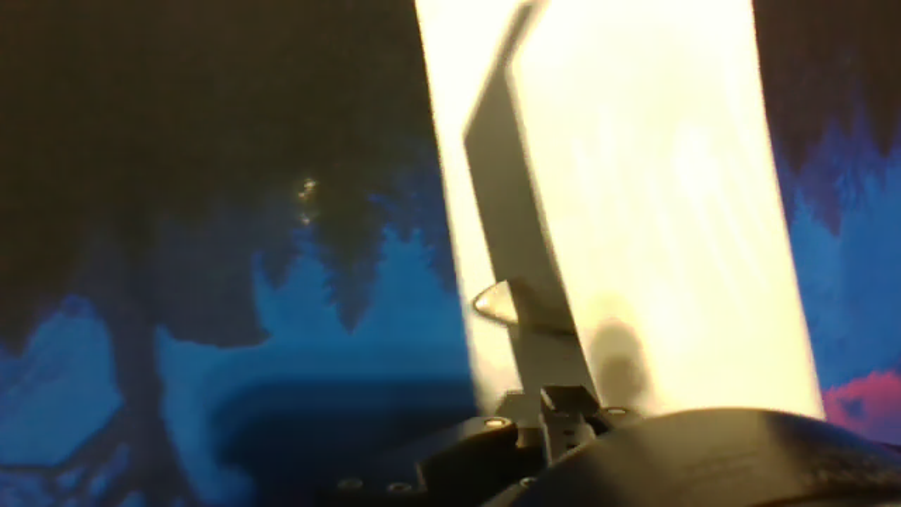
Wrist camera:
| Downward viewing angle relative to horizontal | 75° |
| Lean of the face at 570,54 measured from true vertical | 90° |
